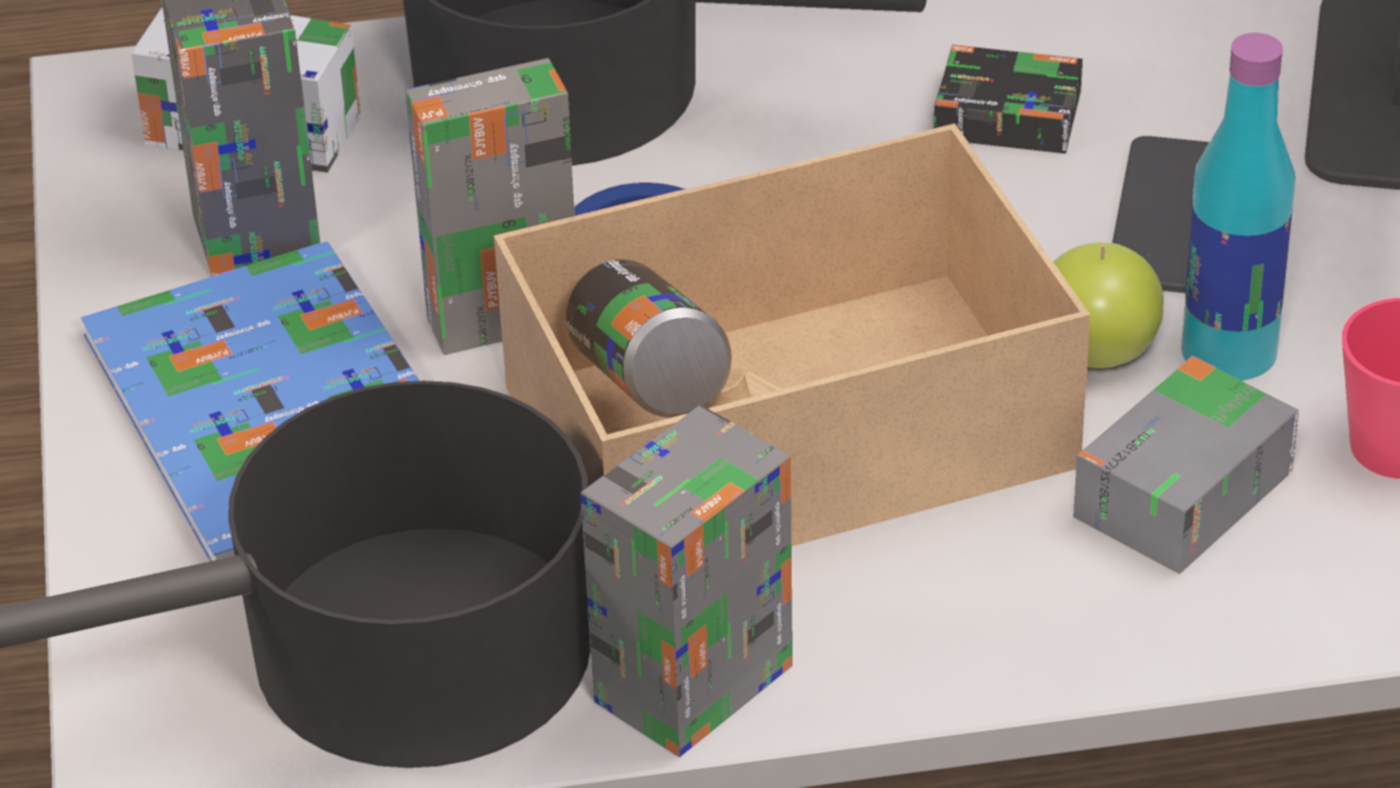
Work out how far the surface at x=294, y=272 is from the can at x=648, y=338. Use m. The can at x=648, y=338 lies at a distance from the surface at x=294, y=272 of about 0.34 meters.
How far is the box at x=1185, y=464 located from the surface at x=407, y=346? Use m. The distance separating the box at x=1185, y=464 and the surface at x=407, y=346 is roughly 0.50 meters.
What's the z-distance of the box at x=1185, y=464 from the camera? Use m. The box at x=1185, y=464 appears at a camera distance of 2.12 meters.
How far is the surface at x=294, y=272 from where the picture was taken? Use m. In camera coordinates, the surface at x=294, y=272 has a depth of 2.34 meters.
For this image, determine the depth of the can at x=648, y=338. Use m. The camera depth at the can at x=648, y=338 is 2.09 meters.
